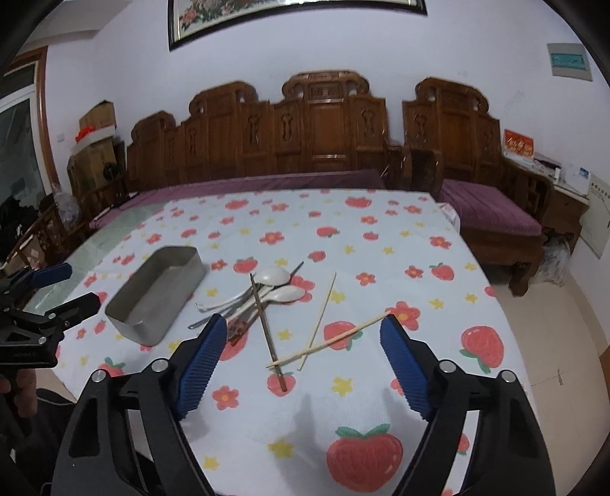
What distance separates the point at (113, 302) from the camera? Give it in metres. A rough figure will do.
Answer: Roughly 0.32 m.
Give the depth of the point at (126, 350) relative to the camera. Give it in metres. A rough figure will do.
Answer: It's 0.29 m away.
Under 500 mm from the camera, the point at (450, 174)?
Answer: No
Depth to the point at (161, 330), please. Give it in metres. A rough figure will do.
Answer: Maybe 0.31 m.
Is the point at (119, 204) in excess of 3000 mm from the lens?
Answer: No
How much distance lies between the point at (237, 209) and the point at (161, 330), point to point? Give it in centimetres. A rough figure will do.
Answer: 46 cm
